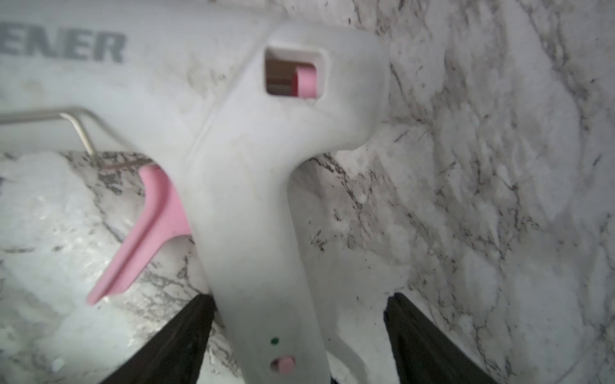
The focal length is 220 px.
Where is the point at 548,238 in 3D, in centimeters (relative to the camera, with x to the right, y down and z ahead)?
(16.3, 3.2, 14.1)

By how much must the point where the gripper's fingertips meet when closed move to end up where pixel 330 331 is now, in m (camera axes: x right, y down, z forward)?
(0.015, 0.020, 0.018)

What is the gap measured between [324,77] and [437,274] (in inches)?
4.79

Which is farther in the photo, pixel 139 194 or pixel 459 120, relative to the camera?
pixel 459 120

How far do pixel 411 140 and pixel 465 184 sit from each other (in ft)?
0.143

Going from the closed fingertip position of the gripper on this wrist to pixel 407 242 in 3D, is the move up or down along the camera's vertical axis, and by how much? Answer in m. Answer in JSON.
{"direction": "up", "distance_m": 0.022}

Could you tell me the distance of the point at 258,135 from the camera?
0.063 m

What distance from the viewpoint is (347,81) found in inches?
2.76

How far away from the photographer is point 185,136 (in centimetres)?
6.0

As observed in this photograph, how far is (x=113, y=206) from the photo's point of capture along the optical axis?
86mm

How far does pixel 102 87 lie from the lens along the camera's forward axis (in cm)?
5.5

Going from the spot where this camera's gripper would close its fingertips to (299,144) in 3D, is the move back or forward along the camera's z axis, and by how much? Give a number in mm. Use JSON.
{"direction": "back", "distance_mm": 28}

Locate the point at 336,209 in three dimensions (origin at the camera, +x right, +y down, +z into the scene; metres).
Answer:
(0.018, 0.011, 0.107)

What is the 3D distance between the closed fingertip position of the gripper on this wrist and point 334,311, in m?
0.027

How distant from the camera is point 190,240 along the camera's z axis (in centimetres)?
9.4

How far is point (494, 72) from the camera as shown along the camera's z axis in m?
0.120

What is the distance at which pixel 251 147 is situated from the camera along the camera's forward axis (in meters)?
0.063

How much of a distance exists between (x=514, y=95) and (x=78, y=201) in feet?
0.729

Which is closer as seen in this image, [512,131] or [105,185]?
[105,185]

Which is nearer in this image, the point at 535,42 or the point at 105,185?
the point at 105,185

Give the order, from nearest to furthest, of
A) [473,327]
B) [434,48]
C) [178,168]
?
1. [178,168]
2. [434,48]
3. [473,327]

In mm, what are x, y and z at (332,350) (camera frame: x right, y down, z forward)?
(18, 81, 114)

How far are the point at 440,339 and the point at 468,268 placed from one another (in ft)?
0.275

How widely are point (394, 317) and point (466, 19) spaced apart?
144mm

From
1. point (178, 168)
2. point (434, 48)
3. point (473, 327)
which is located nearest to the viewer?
point (178, 168)

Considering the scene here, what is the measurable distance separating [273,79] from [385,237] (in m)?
0.093

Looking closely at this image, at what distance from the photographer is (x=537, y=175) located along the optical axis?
13.4 cm
